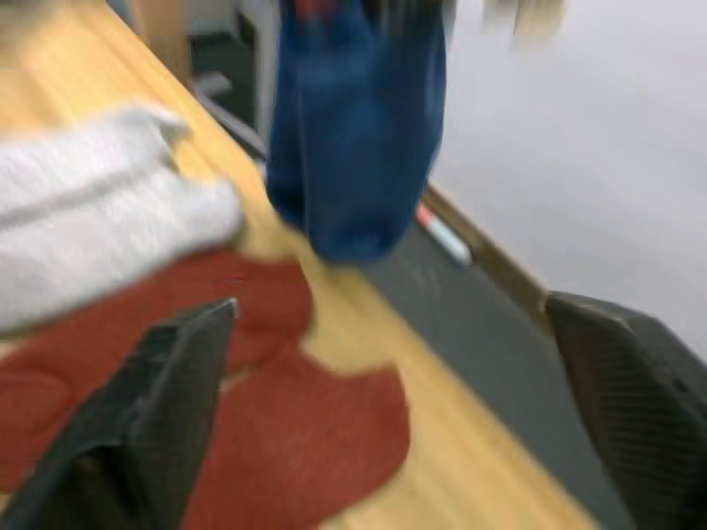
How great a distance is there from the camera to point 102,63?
42.2 centimetres

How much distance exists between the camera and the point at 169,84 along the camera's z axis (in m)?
0.412

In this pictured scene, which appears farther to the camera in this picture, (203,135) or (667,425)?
(203,135)

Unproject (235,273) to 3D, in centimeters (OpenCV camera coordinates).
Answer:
(-7.7, 0.7, 27.6)

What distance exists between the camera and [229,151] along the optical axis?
0.366 m

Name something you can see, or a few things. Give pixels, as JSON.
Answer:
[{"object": "blue sock", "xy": [354, 133]}]

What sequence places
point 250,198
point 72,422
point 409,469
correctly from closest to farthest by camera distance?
point 72,422
point 409,469
point 250,198

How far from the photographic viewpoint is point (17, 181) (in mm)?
278

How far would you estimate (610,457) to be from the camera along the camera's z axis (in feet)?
0.253

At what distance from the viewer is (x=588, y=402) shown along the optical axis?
0.085 metres

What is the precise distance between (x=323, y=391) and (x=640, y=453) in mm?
198

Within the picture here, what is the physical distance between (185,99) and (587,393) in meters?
0.417

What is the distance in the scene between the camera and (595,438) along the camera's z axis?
8.3cm

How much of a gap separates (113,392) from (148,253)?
226mm

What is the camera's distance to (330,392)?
251mm

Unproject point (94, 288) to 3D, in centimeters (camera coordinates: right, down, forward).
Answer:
(-15.0, 1.5, 24.5)

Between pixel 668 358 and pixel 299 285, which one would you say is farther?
pixel 299 285

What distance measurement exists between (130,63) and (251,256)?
28.7 cm
